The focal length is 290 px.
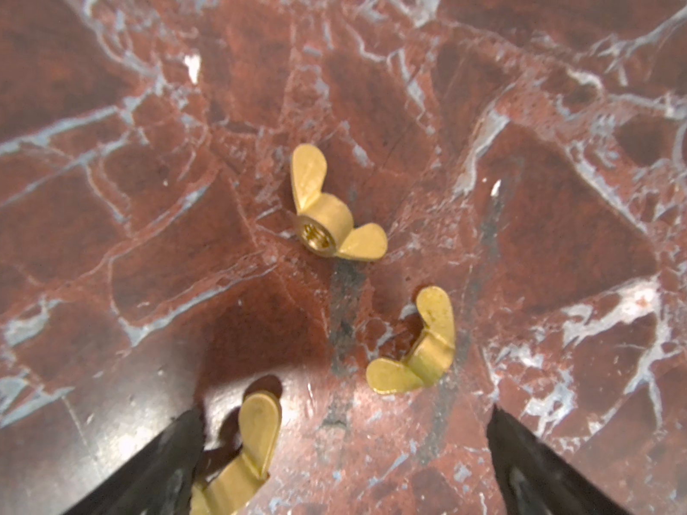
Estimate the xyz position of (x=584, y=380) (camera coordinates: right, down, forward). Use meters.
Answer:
(0.106, 0.051, 0.128)

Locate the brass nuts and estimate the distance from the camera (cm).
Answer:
(243, 455), 9.1 cm

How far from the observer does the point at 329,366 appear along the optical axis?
0.339ft

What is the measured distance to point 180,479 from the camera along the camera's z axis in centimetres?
8.2

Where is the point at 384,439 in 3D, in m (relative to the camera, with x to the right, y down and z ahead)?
(0.016, 0.066, 0.113)

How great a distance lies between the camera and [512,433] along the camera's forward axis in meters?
0.081

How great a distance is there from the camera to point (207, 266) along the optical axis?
90 millimetres

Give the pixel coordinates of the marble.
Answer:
[565, 223]

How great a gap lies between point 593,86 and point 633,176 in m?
0.038

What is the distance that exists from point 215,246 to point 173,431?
5.1 cm

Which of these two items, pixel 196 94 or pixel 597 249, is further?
pixel 597 249

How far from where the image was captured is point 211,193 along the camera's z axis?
0.087 m

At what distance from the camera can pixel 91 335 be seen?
8.6cm

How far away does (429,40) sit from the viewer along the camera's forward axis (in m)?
0.092

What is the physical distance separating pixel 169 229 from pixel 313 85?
0.058 meters

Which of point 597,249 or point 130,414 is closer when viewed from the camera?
point 130,414

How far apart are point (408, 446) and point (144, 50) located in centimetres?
15.1

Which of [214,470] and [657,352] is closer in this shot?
[214,470]

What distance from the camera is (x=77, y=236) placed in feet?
0.267
